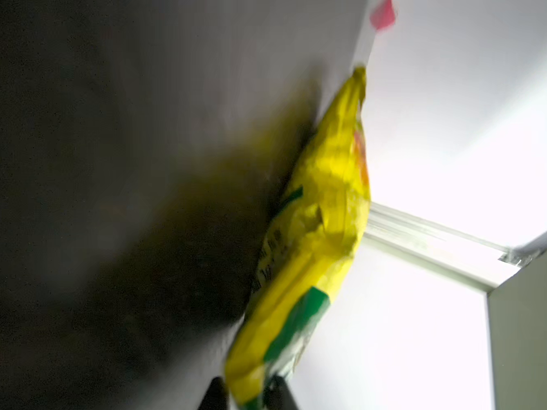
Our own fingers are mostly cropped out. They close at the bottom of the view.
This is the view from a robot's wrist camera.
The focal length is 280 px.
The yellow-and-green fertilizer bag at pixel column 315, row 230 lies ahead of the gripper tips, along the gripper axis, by 2.2 cm.
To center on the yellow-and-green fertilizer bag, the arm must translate right.
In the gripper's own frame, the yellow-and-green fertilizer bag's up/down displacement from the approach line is 4.8 cm up.
